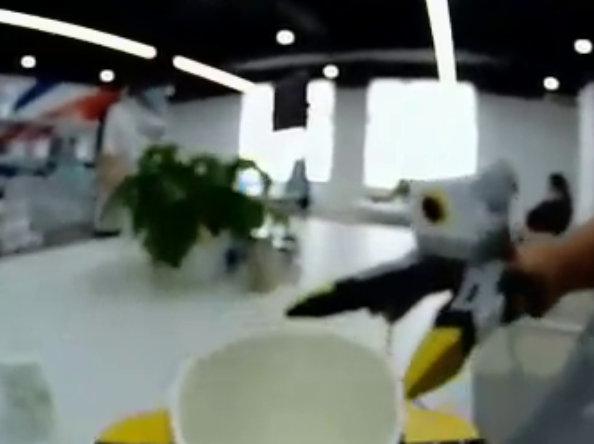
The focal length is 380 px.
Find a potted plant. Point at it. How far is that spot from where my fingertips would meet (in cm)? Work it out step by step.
Where the fingertips would meet: at (268, 396), depth ≈ 12.4 cm
Potted plant: at (186, 202), depth ≈ 71.4 cm
Forward = object depth − fingertip depth = 71.4 − 12.4 = 59.0 cm
Right of the fingertips ≈ -17.0 cm
Down from the fingertips ≈ -14.1 cm
Total distance = √(forward² + right² + down²) = √(59.0² + (-17.0)² + (-14.1)²) = 63.0 cm
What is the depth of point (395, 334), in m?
0.585
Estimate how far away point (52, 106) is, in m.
4.711
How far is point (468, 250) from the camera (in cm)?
28.7
